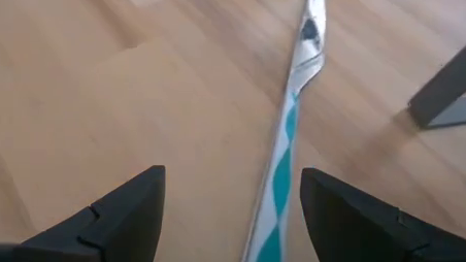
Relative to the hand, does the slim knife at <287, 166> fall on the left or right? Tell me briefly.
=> Should be right.
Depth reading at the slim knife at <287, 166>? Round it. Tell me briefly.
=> Around 14 cm.
